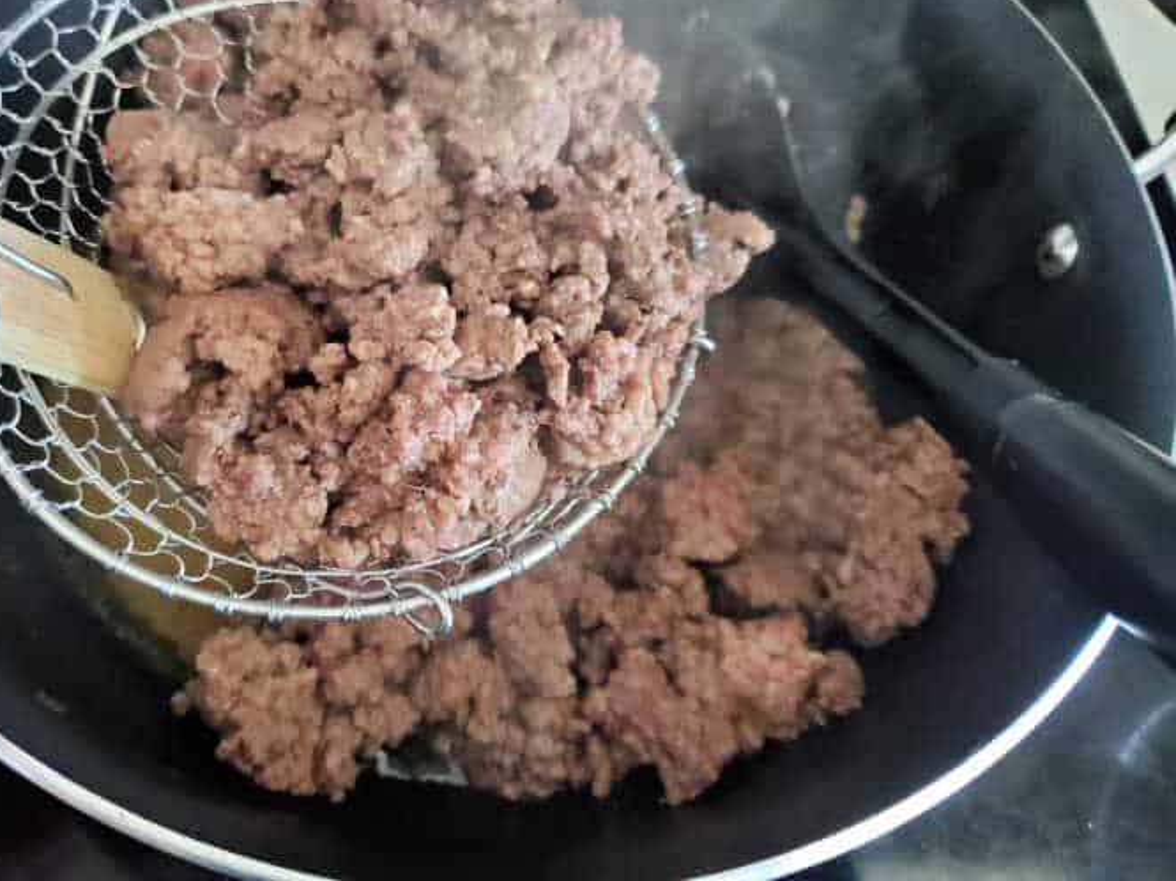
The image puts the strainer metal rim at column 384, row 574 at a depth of 0.284 meters.
